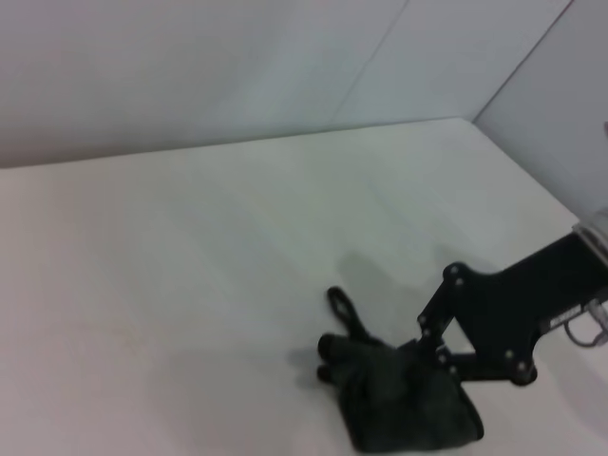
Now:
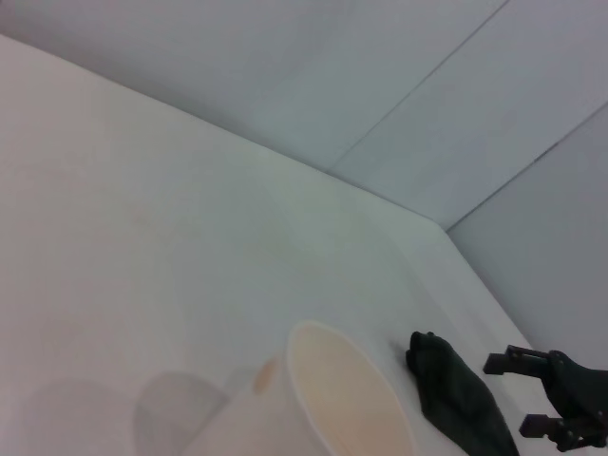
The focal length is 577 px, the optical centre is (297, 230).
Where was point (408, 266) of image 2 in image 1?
[436, 202]
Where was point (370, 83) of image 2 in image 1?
[342, 34]
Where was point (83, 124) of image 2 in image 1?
[43, 248]
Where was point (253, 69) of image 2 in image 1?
[206, 81]
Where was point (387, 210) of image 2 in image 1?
[401, 137]
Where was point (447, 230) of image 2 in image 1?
[474, 119]
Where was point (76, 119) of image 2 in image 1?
[35, 245]
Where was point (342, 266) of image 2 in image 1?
[361, 253]
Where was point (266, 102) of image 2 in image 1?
[234, 101]
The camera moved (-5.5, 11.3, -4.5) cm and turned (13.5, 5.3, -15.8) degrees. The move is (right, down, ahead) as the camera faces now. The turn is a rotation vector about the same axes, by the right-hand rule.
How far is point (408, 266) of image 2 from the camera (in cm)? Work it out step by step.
Same point in image 1: (436, 202)
Lens distortion: small
With the camera's turn undone = (436, 202) rotated by (-13.5, -5.3, 15.8) degrees = (367, 369)
Disparity in y = 369 - 266 = 103 px
Pixels from centre = 369 - 230 = 139 px
Depth = (focal length × move down - pixels from centre × move ahead) / disparity = (577 × 11.3 - 139 × (-4.5)) / 103 = (6520.1 - (-625.5)) / 103 = 7145.6 / 103 = 69.4 cm
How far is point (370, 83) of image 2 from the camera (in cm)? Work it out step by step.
Same point in image 1: (342, 34)
Lens distortion: small
With the camera's turn undone = (342, 34) rotated by (-13.5, -5.3, 15.8) degrees = (319, 187)
Disparity in y = 187 - 83 = 104 px
Pixels from centre = 187 - 230 = -43 px
Depth = (focal length × move down - pixels from centre × move ahead) / disparity = (577 × 11.3 - (-43) × (-4.5)) / 104 = (6520.1 - 193.5) / 104 = 6326.6 / 104 = 60.8 cm
